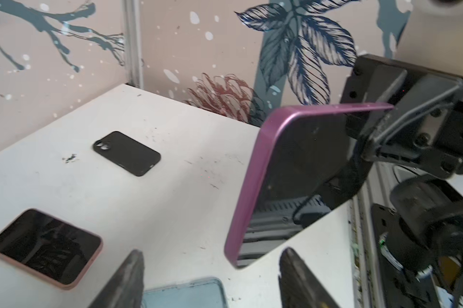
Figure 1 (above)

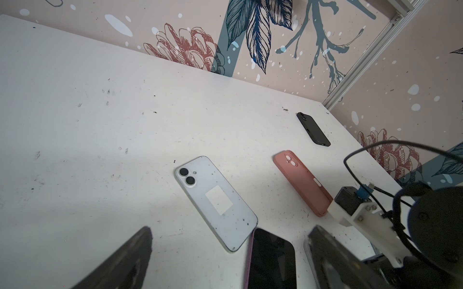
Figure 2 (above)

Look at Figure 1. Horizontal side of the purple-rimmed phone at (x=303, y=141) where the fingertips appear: left
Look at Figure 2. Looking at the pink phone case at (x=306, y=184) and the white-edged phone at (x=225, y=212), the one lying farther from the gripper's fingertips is the pink phone case.
